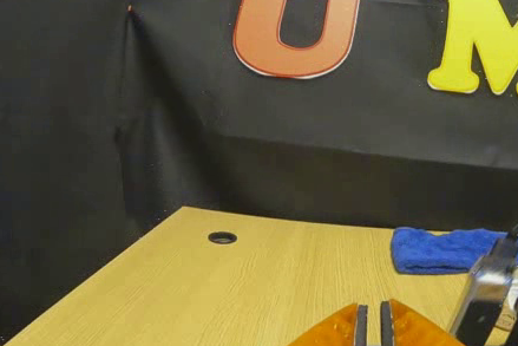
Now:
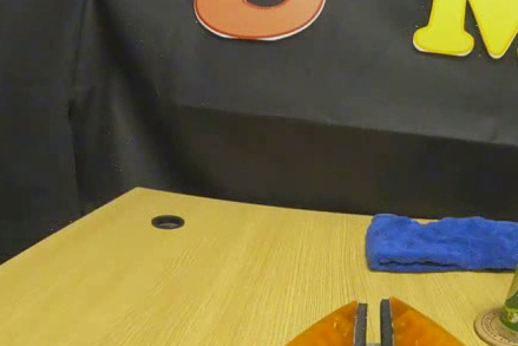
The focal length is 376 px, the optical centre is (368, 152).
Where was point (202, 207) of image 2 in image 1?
[248, 223]
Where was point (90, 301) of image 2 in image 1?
[178, 307]
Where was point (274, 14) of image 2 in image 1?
[306, 55]
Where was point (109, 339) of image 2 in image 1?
[205, 335]
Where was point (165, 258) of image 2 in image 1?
[224, 269]
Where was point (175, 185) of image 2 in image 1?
[219, 205]
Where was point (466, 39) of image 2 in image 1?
[473, 78]
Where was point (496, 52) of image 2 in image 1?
[497, 89]
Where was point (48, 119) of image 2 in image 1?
[96, 144]
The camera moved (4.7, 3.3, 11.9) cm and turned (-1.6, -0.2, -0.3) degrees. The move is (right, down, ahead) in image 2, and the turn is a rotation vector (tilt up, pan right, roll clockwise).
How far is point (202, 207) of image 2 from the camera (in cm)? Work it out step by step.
Same point in image 1: (248, 223)
Lens distortion: too large to triangulate
Depth by eye ≈ 61.5 cm
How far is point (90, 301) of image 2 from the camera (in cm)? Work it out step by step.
Same point in image 1: (178, 307)
Lens distortion: too large to triangulate
Depth by eye ≈ 27.6 cm
